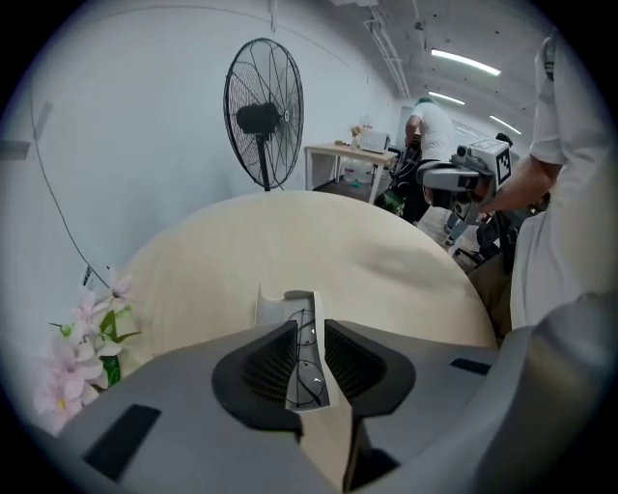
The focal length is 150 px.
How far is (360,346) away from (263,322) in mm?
161

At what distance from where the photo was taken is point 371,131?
138.1 centimetres

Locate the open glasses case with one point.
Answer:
(275, 308)

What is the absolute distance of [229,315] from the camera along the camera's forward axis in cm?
20.4

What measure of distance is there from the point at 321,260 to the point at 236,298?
176 mm

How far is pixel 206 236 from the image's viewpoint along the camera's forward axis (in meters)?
0.36

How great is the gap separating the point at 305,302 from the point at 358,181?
10.340 feet

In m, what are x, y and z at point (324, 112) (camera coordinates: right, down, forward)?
(0.213, -1.930, 1.624)

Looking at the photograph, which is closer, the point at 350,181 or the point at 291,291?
the point at 291,291

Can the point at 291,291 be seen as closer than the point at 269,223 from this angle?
Yes

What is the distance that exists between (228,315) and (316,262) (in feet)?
0.61

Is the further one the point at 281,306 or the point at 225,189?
the point at 225,189

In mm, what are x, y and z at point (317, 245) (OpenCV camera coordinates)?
(16, -5, 326)

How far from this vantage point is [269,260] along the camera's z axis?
11.66 inches

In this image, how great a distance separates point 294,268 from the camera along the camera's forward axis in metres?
0.28

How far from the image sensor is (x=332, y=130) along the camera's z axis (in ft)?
6.46

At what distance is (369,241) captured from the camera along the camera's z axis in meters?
0.33

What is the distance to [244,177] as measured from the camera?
1.23m
